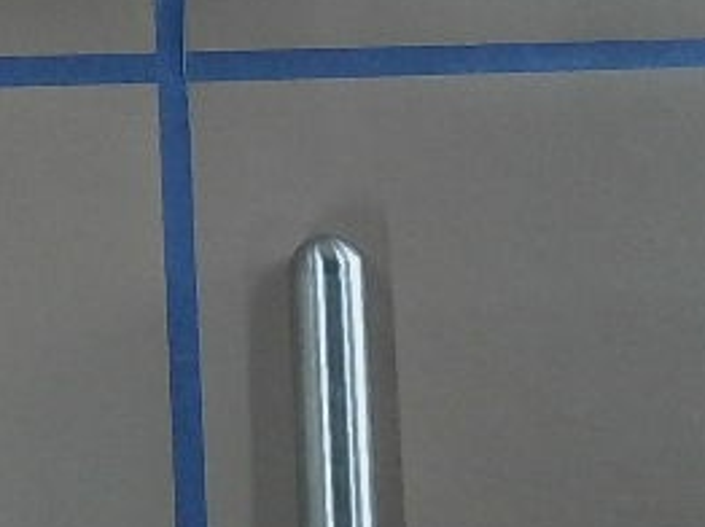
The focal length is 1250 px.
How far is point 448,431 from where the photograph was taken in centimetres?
41.3

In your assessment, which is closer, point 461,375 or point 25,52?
point 25,52

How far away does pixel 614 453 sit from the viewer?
0.424 m

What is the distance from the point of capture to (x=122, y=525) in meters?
0.393

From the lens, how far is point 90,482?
1.281ft

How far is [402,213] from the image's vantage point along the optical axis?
0.410 m

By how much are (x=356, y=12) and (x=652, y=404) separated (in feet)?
0.533

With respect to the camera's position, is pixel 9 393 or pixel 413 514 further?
pixel 413 514

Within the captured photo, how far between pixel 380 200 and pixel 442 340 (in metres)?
0.050

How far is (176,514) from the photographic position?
39.6 cm

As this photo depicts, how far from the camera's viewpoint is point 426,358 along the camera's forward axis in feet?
1.350

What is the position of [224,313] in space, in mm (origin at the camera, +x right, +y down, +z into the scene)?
(-41, 16, 399)

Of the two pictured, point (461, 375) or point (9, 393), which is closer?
point (9, 393)

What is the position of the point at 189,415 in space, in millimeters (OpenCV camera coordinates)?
(-52, 48, 396)

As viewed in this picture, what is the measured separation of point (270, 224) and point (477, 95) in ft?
0.266

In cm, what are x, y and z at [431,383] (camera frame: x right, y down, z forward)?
(2.5, 3.9, 41.2)

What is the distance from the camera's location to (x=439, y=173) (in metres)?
0.412

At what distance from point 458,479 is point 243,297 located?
92 mm

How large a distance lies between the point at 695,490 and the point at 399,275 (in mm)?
123

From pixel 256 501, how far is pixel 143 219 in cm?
9.7

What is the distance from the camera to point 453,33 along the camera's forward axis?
1.354 ft
